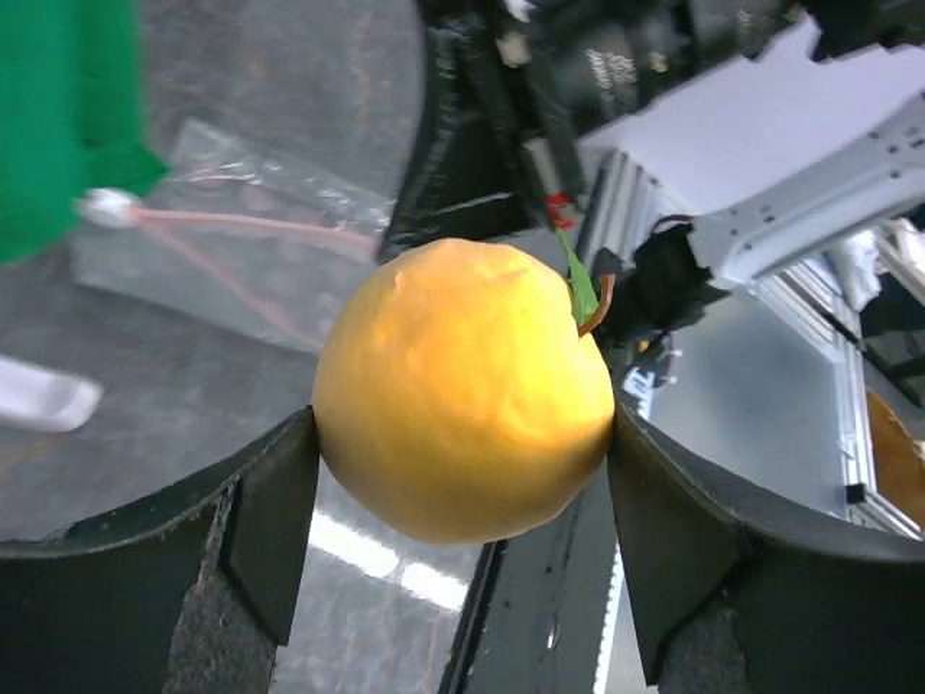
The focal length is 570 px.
(1) Edge to edge, how wide is the fruit @ 464,398? No need to be exact.
Solution: about 7cm
(2) camera to the fruit @ 464,398 distance pls
No need to be exact.
Solution: about 12cm
